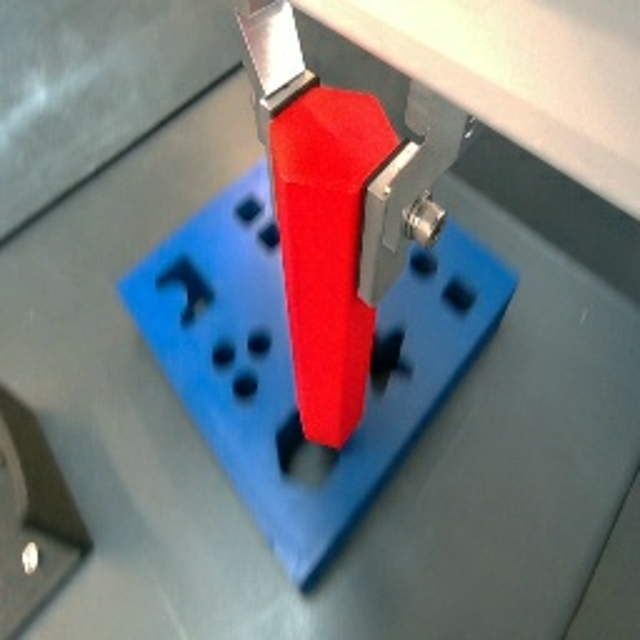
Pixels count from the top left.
At what distance from the camera does pixel (218, 258) appear, in cm? -> 32.3 centimeters.
I need to know which is nearer the camera, pixel (558, 468) or pixel (591, 236). -> Pixel (558, 468).
What is the Euclidean distance between pixel (558, 468) and pixel (178, 286), in cm? -> 30.6 centimeters.
How far does the camera sit from pixel (503, 598), in cm? -> 25.0 centimeters.
ok so pixel (458, 558) and pixel (178, 286), which one is further away from the camera in this shot -> Pixel (178, 286).
What is the distance between pixel (218, 258) and pixel (458, 558), measured point to point, in cm? -> 24.5 centimeters.
For the log: distance between pixel (421, 451) and pixel (591, 236), in cm? -> 21.1 centimeters.
